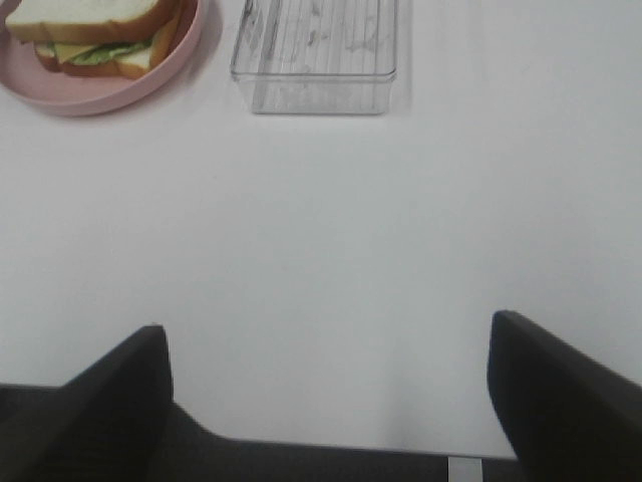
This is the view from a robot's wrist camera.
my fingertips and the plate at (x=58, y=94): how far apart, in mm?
approximately 441 millimeters

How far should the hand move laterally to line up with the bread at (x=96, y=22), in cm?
19.2 centimeters left

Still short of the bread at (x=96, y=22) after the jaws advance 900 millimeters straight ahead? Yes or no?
no

